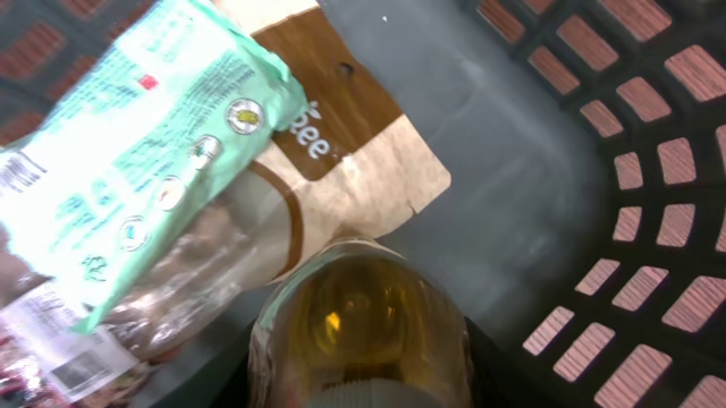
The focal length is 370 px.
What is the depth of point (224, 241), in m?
0.158
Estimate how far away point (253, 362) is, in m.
0.073
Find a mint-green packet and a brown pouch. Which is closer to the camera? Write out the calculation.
Mint-green packet: at (125, 147), depth ≈ 13.2 cm
Brown pouch: at (353, 147), depth ≈ 17.0 cm
Comparison: 13.2 < 17.0
Answer: mint-green packet
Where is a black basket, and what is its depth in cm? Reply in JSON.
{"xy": [635, 227], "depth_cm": 16.2}
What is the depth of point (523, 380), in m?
0.063
